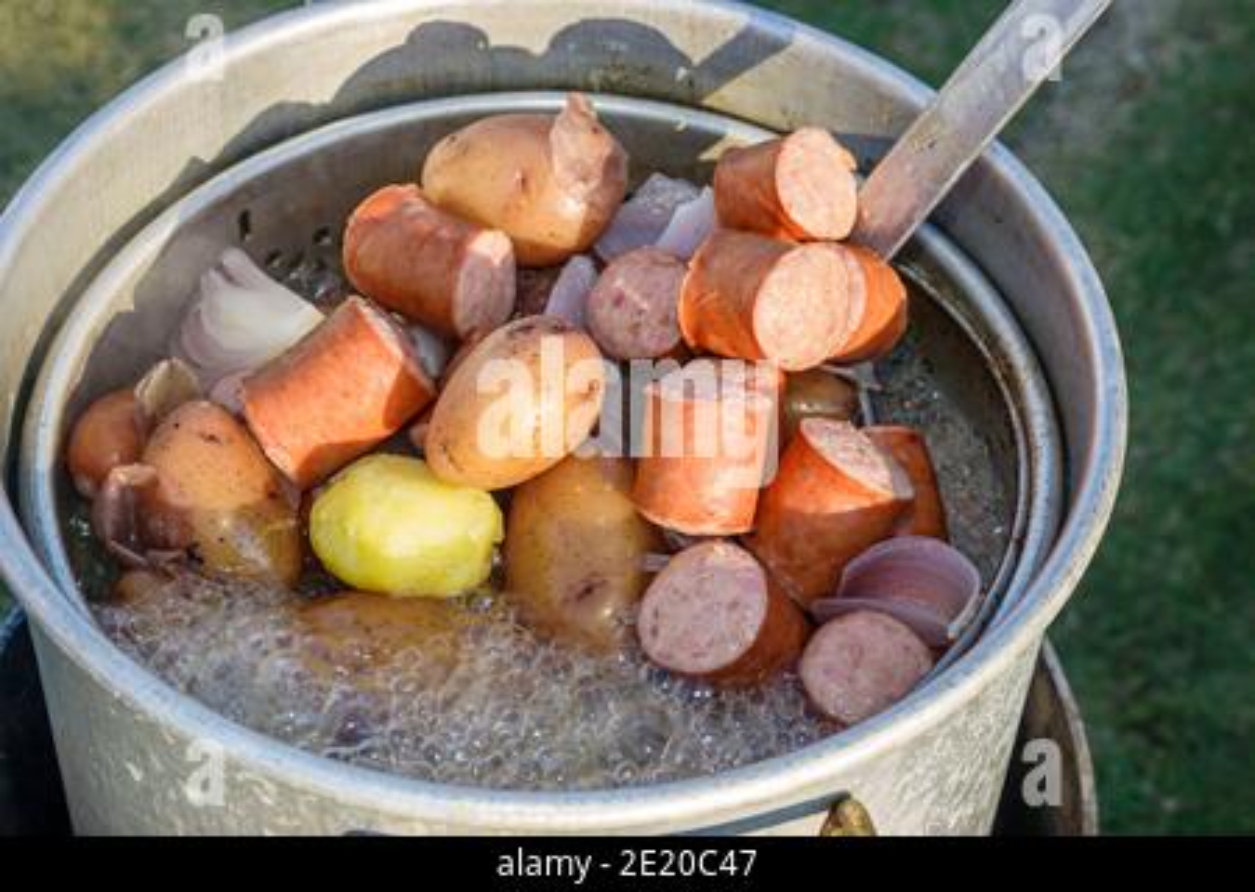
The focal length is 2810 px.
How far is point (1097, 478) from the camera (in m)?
0.76
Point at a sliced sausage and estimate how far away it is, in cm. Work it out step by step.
Location: (336, 394)
Opposite edges: (266, 450), (408, 335)
Apparent span = sqrt((408 - 266)^2 + (450 - 335)^2) = 183 px
True span: about 5.3 cm
Depth = focal length * true span / apparent span = 2810 * 5.3 / 183 = 81.4 cm
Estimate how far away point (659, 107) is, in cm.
90.4
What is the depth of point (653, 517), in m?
0.80
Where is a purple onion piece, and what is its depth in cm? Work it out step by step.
Location: (913, 575)
Opposite edges: (846, 570), (980, 583)
Apparent span = sqrt((980 - 846)^2 + (583 - 570)^2) = 135 px
True span: about 3.9 cm
Depth = focal length * true span / apparent span = 2810 * 3.9 / 135 = 81.2 cm
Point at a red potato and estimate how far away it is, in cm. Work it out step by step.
Location: (534, 179)
Opposite edges: (425, 171), (626, 185)
Apparent span = sqrt((626 - 425)^2 + (185 - 171)^2) = 201 px
True span: about 6.1 cm
Depth = focal length * true span / apparent span = 2810 * 6.1 / 201 = 85.3 cm
